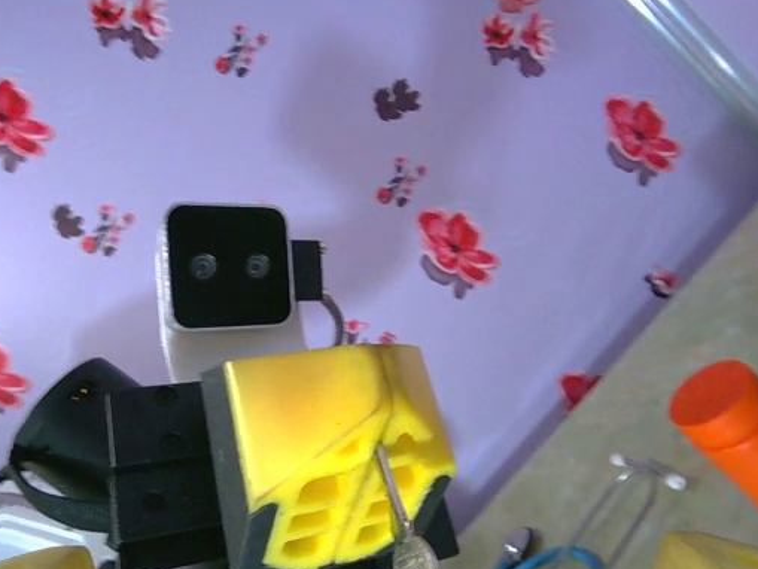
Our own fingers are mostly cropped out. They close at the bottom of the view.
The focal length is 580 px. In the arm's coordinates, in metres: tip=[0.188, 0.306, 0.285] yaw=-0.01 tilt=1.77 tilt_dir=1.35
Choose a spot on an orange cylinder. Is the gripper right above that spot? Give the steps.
Orange cylinder: pixel (754, 443)
Spot straight below the gripper: below the image
Error right in the image ≈ 0.107 m
Error up in the image ≈ 0.208 m
Image right, in the arm's axes = (cos(yaw), sin(yaw)) = (cos(-0.01), sin(-0.01)) = (1.000, -0.010)
Image up, in the arm's axes = (-sin(yaw), cos(yaw)) = (0.010, 1.000)
Move = error right · image right + error up · image up = 0.107 · (1.000, -0.010) + 0.208 · (0.010, 1.000) = (0.109, 0.207) m
Goal = tip + move = (0.188, 0.306) + (0.109, 0.207) = (0.297, 0.513) m
Distance to move = √(0.109² + 0.207²) = 0.234 m
Lined up (within 0.02 m)? 0.234 ≥ 0.02, so no
